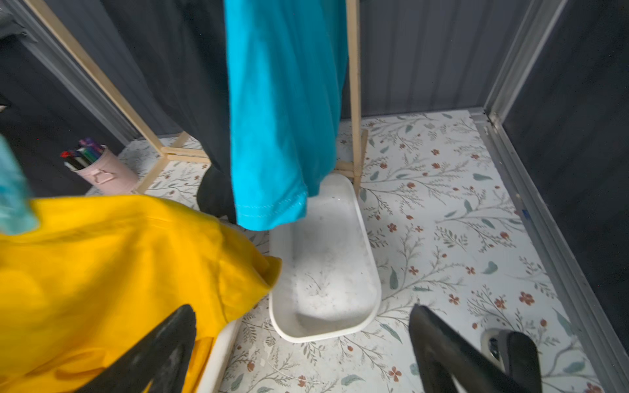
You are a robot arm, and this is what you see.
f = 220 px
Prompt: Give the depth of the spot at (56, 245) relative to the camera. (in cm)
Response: 17.5 cm

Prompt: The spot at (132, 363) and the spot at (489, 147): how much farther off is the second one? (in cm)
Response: 42.9 cm

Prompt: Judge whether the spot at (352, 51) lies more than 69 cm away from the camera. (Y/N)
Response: N

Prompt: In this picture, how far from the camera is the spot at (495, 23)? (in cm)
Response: 45.3 cm

